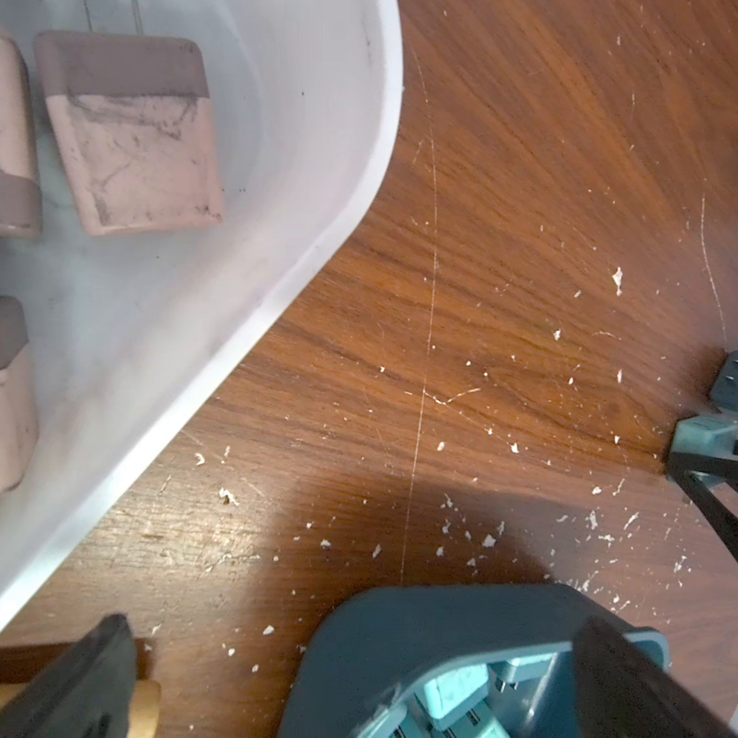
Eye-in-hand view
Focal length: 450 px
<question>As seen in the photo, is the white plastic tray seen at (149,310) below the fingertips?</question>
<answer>no</answer>
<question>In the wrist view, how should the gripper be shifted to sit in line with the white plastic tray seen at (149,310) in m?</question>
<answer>left: 0.068, up: 0.032</answer>
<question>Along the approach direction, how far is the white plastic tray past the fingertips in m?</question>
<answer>0.081</answer>
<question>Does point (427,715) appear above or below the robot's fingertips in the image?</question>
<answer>below</answer>
